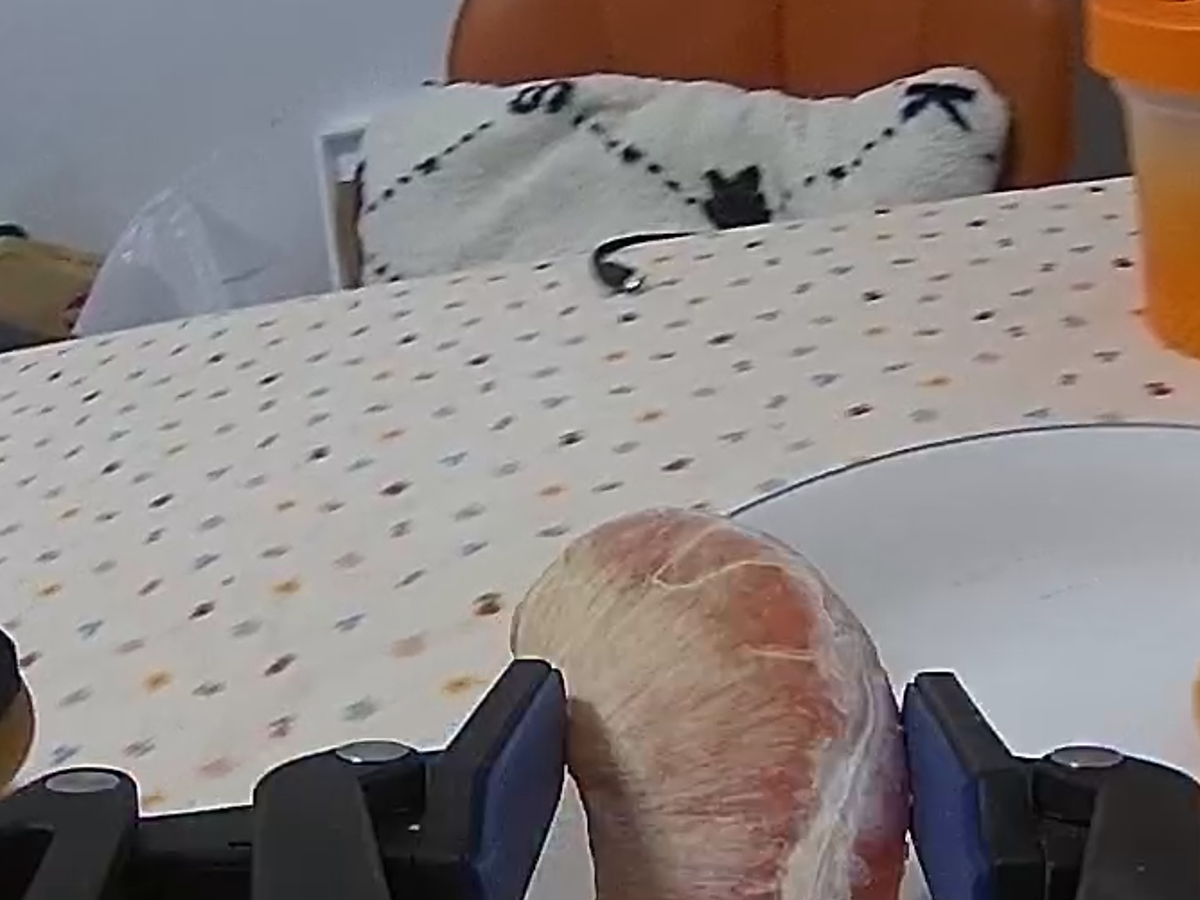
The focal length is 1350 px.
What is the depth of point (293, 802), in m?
0.09
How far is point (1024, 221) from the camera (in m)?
0.51
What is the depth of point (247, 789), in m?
0.28
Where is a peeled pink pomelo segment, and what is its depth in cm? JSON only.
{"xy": [737, 730], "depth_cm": 12.4}
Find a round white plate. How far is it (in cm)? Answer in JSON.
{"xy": [1066, 568], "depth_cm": 27.6}
